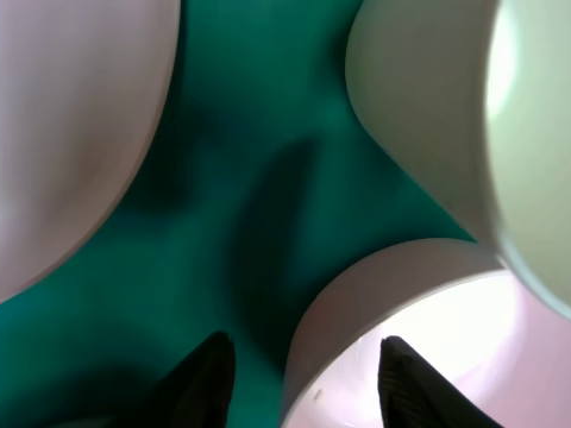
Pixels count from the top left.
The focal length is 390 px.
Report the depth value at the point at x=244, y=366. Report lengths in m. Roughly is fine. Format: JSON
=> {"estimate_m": 0.15}
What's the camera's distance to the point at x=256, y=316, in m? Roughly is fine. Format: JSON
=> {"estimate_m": 0.14}
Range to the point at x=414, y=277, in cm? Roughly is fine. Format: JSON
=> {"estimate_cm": 11}
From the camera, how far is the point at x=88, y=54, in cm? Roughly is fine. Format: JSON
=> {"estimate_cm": 10}
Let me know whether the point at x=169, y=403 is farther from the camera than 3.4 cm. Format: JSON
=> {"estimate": true}
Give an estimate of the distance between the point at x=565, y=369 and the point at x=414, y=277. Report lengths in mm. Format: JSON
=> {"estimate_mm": 77}
